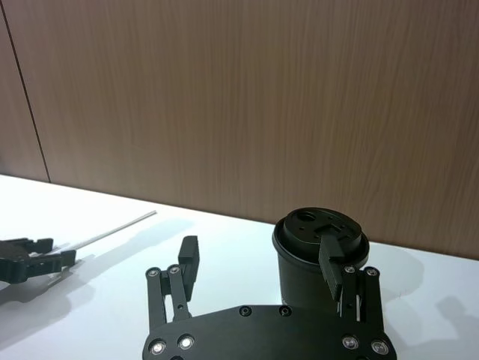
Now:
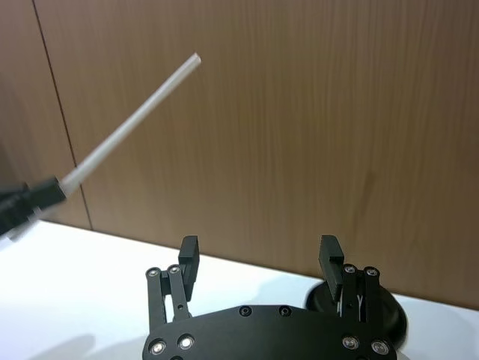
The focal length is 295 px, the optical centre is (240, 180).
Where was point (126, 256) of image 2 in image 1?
[88, 208]
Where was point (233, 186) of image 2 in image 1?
[203, 133]
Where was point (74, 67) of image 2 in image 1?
out of view
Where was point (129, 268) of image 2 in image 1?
[91, 218]
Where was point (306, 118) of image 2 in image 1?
[280, 60]
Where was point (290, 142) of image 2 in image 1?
[263, 86]
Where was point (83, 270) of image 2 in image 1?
[40, 220]
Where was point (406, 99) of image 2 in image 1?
[378, 41]
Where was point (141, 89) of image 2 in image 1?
[105, 24]
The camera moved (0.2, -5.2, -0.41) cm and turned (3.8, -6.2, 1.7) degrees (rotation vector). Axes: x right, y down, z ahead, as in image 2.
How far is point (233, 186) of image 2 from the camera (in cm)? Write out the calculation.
In image 1: (203, 133)
Lens distortion: small
Corrected for the turn = (203, 133) rotated by (-3.8, 6.2, -1.7) degrees = (234, 154)
Shift in y = 154 - 186 = -32 px
Pixels from centre = 154 - 180 = -26 px
Depth = (focal length · move down - pixels from centre · move ahead) / shift = (295 · (-5.2) - (-26) · (-0.41)) / (-32) = (-1534 - 10.66) / (-32) = -1544.66 / (-32) = 48.3 cm
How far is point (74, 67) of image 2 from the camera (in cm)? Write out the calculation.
In image 1: out of view, so can't triangulate
Depth ≈ 52.7 cm
